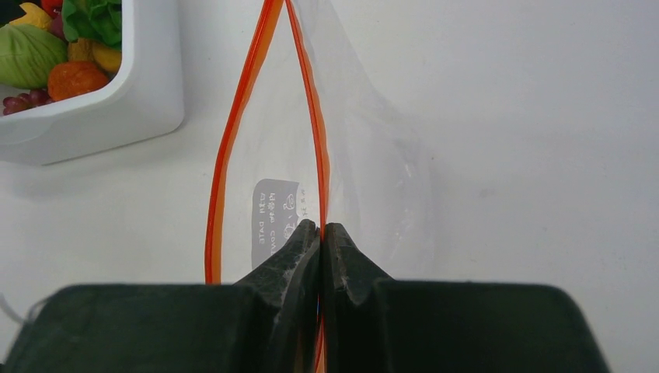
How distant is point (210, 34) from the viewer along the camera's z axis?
1.654 feet

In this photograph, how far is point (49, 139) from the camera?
0.41 meters

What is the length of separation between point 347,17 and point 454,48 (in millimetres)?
154

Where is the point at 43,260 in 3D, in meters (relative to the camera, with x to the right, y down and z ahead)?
(-0.398, 0.106, 0.465)

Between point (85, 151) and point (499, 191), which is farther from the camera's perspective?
point (85, 151)

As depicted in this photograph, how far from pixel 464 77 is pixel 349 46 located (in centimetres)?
15.9

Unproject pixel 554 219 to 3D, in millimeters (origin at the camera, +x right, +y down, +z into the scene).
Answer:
(256, 39, 374)

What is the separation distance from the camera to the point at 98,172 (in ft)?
1.58

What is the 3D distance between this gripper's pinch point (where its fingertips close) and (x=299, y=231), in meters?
0.02

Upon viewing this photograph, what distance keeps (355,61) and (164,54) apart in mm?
254

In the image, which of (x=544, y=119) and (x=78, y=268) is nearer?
(x=544, y=119)

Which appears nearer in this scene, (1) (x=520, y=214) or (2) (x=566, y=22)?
(1) (x=520, y=214)

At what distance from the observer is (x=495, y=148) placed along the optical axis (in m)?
0.40

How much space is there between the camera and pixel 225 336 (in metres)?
0.04

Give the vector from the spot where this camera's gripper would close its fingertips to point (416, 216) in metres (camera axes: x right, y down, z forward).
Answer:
(0.109, 0.019, 0.250)

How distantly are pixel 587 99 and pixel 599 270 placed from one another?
0.20m

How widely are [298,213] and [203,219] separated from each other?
0.13m

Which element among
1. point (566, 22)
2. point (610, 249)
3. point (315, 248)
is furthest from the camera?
point (566, 22)

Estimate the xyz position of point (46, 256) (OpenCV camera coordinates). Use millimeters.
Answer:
(-395, 100, 466)

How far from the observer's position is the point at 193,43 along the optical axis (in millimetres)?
504

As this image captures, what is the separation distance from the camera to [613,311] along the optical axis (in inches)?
13.63

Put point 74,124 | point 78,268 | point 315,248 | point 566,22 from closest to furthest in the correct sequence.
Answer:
point 315,248 → point 74,124 → point 566,22 → point 78,268

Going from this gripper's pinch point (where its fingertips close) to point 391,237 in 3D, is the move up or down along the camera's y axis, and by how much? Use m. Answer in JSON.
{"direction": "down", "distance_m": 0.044}

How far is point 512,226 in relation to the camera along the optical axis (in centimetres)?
37.9

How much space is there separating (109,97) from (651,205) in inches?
22.83

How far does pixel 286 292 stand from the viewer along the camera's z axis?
7.2cm

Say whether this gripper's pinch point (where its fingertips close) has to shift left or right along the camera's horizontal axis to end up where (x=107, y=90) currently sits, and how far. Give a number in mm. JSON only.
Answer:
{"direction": "left", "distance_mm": 215}
